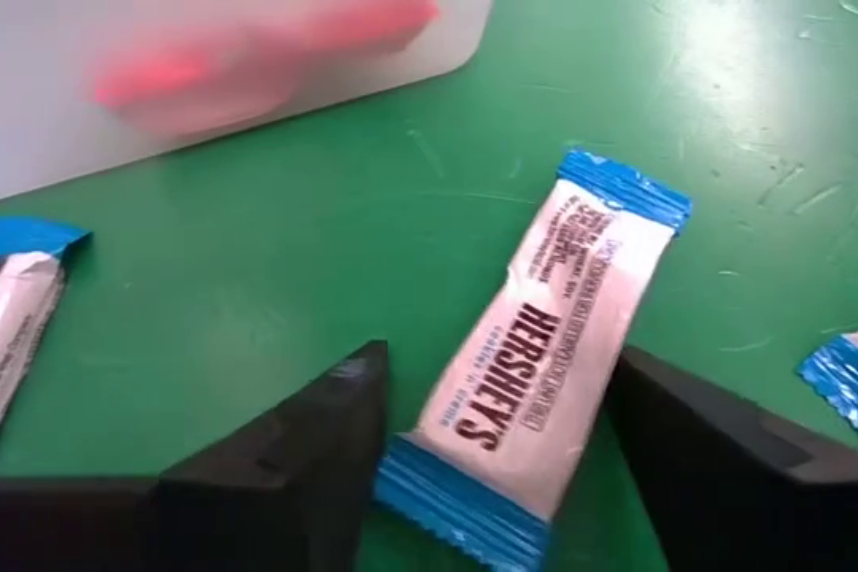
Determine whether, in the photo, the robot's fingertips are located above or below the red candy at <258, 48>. Below
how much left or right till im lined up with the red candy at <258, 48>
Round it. 6 centimetres left
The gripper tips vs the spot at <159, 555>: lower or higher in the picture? Higher
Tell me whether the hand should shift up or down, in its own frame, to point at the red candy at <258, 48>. Up
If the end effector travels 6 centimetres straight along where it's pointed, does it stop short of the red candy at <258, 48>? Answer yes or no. No
